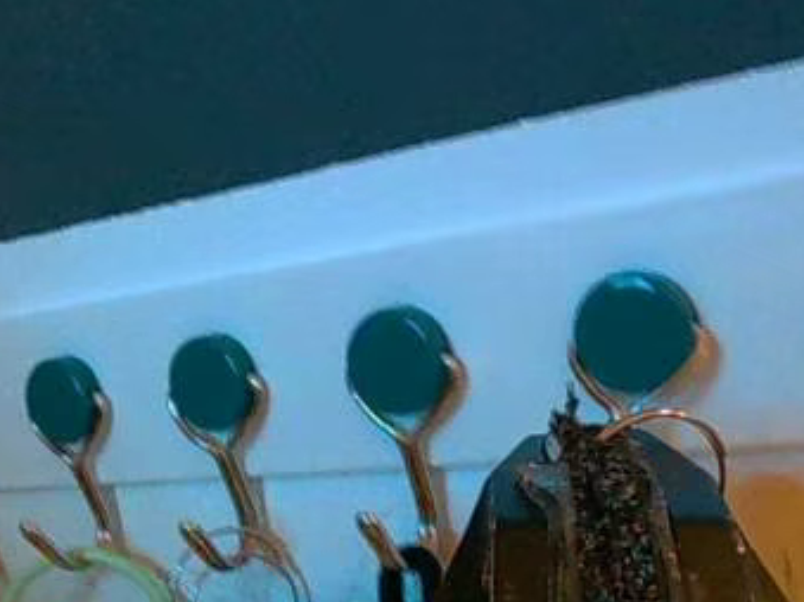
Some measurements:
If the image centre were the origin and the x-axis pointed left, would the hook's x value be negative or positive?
negative
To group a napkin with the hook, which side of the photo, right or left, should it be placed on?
right
